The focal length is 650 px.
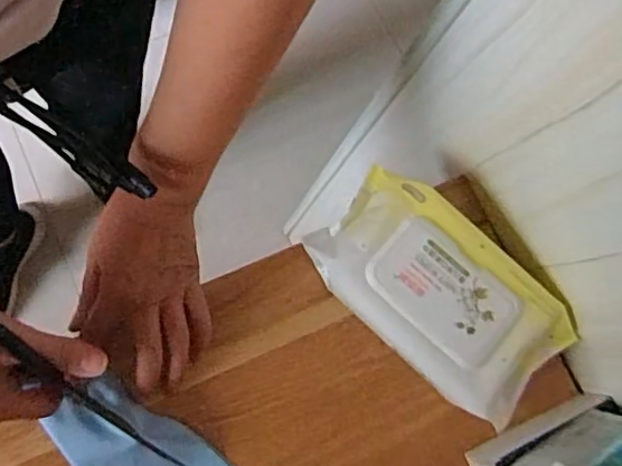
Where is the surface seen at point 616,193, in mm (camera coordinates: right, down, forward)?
(172, -25, 398)

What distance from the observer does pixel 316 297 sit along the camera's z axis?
484 millimetres

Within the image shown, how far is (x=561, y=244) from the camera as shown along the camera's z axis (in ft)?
1.478

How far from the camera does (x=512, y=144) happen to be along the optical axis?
17.54 inches

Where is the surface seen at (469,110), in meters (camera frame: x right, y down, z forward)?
(0.107, -0.087, 0.461)

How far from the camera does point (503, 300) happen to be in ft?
1.502

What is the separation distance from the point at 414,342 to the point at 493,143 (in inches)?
5.74

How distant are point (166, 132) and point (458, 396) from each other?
258 mm

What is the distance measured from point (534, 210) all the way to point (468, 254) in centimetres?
5.2

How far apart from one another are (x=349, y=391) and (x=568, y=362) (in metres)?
0.159

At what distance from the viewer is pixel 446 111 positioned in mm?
480

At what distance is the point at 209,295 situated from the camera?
455 mm

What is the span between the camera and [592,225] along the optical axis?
415 millimetres

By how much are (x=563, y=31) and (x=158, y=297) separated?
0.959ft

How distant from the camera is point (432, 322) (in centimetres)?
44.2

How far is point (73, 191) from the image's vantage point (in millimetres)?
1251

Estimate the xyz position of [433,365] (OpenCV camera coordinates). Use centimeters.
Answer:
(7.8, 8.6, 45.2)
